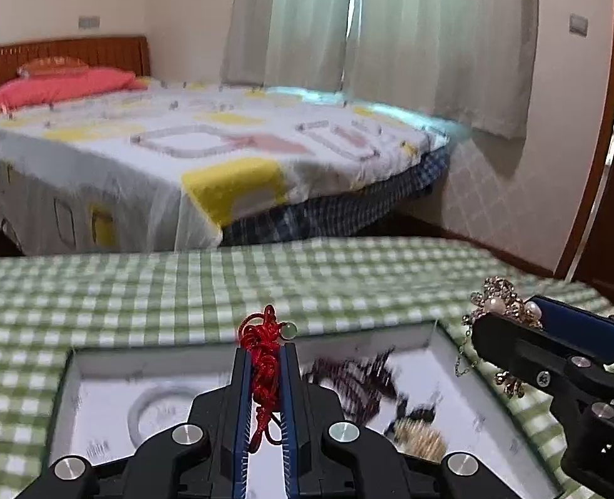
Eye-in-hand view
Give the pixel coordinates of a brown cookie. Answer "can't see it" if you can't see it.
can't see it
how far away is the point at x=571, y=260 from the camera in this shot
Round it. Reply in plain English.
About 150 centimetres.
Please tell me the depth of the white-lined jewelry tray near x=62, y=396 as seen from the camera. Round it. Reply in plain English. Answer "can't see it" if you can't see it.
22 centimetres from the camera.
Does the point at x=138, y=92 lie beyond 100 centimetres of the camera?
yes
